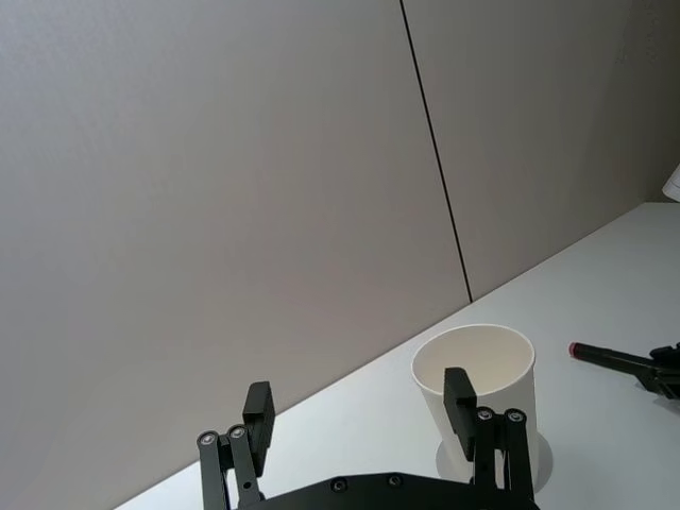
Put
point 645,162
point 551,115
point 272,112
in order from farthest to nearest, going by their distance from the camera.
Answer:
point 645,162
point 551,115
point 272,112

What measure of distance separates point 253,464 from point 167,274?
308 mm

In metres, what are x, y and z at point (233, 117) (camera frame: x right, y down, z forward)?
(-0.112, -0.135, 0.430)

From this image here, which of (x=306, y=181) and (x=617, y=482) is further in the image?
(x=306, y=181)

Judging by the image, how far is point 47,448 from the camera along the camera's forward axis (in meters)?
0.387

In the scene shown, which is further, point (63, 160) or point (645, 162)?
point (645, 162)

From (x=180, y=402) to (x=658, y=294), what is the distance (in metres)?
0.566

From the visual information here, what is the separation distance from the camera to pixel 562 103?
2.110 ft

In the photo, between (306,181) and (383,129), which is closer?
(306,181)

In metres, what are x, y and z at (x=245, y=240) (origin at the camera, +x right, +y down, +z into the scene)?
(-0.103, -0.009, 0.452)

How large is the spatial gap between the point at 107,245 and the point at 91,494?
0.810 feet

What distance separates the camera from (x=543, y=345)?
18.71 inches

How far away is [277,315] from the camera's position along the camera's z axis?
0.480 m

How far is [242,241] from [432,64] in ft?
1.076

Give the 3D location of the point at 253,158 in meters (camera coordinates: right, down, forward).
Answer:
(-0.094, -0.095, 0.445)

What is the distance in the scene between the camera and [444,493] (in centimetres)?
12.1

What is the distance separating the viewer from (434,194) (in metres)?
0.562

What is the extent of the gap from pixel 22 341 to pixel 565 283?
25.39 inches

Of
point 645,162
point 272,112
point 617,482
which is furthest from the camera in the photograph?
point 645,162

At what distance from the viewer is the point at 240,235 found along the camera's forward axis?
0.449 metres

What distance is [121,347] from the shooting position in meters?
0.407

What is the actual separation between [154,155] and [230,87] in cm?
10.3

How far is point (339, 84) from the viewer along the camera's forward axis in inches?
18.88
